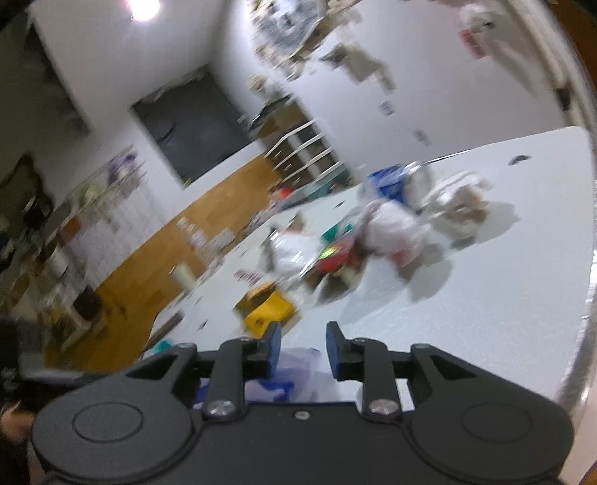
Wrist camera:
Out of pixel (464, 280) and pixel (149, 135), closest to the camera is pixel (464, 280).
Out of pixel (108, 223) and pixel (453, 453), the one further from the camera is pixel (108, 223).
Measured from the camera, pixel (252, 72) is one hundred forty-three centimetres away.
